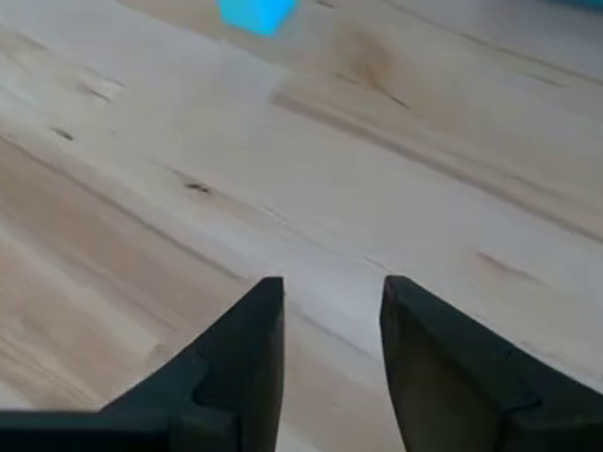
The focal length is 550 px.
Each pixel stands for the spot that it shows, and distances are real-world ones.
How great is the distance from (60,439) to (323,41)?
24.7 cm

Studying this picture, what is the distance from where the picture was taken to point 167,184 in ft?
0.757

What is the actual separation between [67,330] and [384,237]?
123 mm

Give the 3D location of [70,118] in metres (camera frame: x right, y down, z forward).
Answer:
(-0.109, -0.051, 0.256)

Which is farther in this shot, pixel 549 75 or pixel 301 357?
pixel 549 75

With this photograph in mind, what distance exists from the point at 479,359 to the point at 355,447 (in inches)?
4.54

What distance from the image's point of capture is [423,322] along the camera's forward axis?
0.277ft

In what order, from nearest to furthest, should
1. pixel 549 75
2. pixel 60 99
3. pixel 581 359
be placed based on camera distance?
pixel 581 359 < pixel 549 75 < pixel 60 99

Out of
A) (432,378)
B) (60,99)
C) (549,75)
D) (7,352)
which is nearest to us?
(432,378)

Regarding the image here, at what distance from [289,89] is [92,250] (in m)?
0.110

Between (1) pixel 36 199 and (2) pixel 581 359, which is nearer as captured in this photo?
(2) pixel 581 359

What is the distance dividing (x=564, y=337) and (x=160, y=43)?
0.221 meters

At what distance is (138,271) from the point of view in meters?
0.213

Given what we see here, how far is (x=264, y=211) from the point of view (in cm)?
21.9

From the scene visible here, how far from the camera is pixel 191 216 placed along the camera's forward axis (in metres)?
0.222

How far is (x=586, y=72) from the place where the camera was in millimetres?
233

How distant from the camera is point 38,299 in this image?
0.212m

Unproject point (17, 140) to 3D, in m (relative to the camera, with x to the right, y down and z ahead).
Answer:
(-0.133, -0.040, 0.254)

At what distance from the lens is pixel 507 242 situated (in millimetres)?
201

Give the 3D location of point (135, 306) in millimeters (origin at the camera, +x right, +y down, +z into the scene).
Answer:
(-62, 30, 206)

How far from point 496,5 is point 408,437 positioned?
0.228m

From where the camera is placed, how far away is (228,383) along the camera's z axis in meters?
0.065
